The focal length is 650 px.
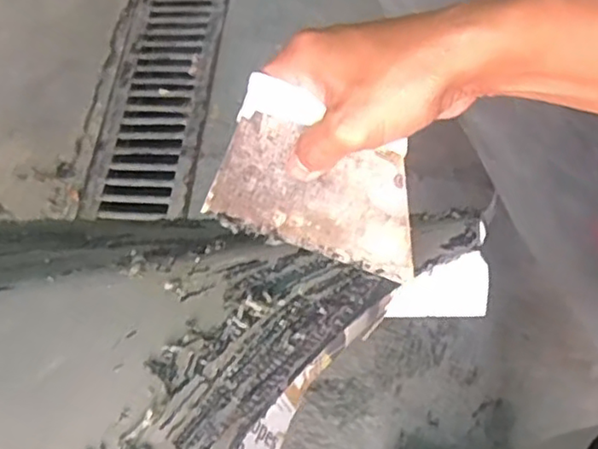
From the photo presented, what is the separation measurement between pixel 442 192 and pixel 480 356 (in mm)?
467

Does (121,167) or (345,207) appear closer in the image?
(345,207)

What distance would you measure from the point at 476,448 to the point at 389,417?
18.3 centimetres

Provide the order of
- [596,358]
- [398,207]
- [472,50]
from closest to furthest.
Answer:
[472,50]
[398,207]
[596,358]

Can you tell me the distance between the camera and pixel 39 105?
1778 mm

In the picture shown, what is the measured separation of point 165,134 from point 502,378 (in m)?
1.05

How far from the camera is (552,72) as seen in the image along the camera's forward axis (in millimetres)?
320

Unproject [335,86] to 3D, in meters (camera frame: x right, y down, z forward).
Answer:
(0.019, -0.071, 0.335)

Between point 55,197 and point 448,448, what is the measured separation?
1114 millimetres

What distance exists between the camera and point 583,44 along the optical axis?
1.002 feet

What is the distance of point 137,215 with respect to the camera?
1614mm

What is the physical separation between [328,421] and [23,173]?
99.7 centimetres

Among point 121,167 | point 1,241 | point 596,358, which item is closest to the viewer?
point 1,241

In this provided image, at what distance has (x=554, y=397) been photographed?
1338 mm

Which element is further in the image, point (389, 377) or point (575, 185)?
point (389, 377)

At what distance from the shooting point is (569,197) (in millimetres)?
978

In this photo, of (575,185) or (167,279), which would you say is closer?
(167,279)

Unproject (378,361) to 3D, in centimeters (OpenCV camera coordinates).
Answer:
(17.2, 29.7, 139.9)

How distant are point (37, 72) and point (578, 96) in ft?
5.75

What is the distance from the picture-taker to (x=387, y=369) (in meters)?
1.39

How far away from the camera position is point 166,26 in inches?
78.89

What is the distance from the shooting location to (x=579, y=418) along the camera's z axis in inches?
51.31

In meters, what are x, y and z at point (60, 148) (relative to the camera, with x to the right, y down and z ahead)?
(-0.620, -0.199, 1.718)
